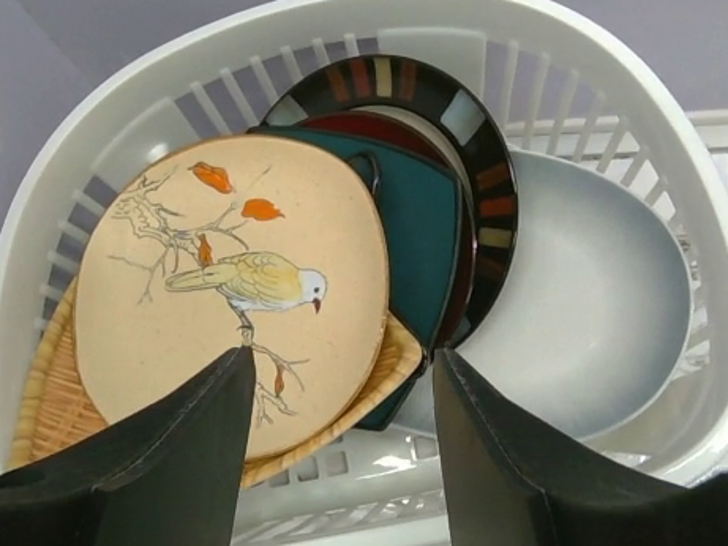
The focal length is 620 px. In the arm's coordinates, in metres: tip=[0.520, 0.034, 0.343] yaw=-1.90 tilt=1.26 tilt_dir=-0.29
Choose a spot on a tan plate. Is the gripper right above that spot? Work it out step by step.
Tan plate: pixel (247, 239)
Going straight down, the gripper lands at: (421, 473)
Offset right in the image ≈ -0.096 m
Offset up in the image ≈ 0.132 m
Image right, in the arm's axes = (cos(yaw), sin(yaw)) = (cos(-1.90), sin(-1.90)) = (-0.323, -0.946)
Image up, in the arm's axes = (-sin(yaw), cos(yaw)) = (0.946, -0.323)
Move = offset right × image right + offset up × image up = -0.096 × (-0.323, -0.946) + 0.132 × (0.946, -0.323) = (0.156, 0.048) m
New position = tip + move = (0.520, 0.034) + (0.156, 0.048) = (0.676, 0.082) m
Distance to move = √(0.156² + 0.048²) = 0.163 m
Lined up (within 0.02 m)? 0.163 ≥ 0.02, so no
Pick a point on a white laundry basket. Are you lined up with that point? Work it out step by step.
White laundry basket: pixel (566, 89)
Going straight down, the gripper lands at: (421, 473)
Offset right in the image ≈ 0.105 m
Offset up in the image ≈ 0.215 m
Image right, in the arm's axes = (cos(yaw), sin(yaw)) = (cos(-1.90), sin(-1.90)) = (-0.323, -0.946)
Image up, in the arm's axes = (-sin(yaw), cos(yaw)) = (0.946, -0.323)
Move = offset right × image right + offset up × image up = 0.105 × (-0.323, -0.946) + 0.215 × (0.946, -0.323) = (0.169, -0.169) m
New position = tip + move = (0.520, 0.034) + (0.169, -0.169) = (0.689, -0.135) m
Distance to move = √(0.169² + (-0.169)²) = 0.239 m
Lined up (within 0.02 m)? 0.239 ≥ 0.02, so no
